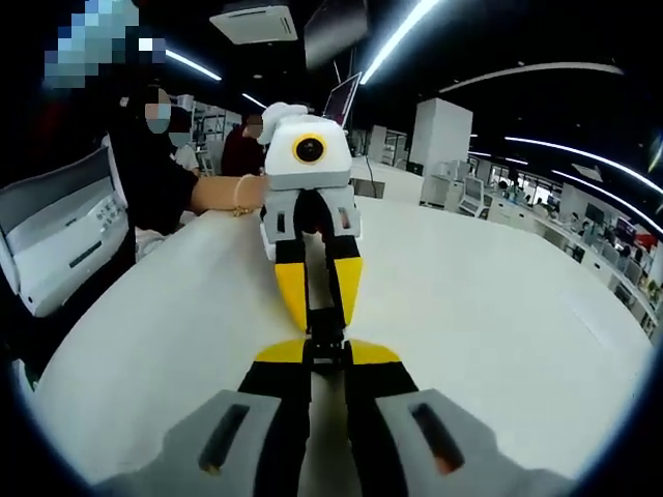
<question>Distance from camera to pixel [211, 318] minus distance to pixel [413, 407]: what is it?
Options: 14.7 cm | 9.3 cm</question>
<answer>9.3 cm</answer>
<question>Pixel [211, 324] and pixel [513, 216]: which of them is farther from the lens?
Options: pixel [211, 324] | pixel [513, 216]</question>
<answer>pixel [513, 216]</answer>
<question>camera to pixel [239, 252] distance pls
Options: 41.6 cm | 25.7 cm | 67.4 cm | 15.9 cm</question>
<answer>25.7 cm</answer>
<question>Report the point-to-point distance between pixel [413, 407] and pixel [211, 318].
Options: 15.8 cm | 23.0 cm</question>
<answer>15.8 cm</answer>
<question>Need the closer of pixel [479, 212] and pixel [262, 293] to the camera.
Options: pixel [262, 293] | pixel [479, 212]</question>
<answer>pixel [262, 293]</answer>
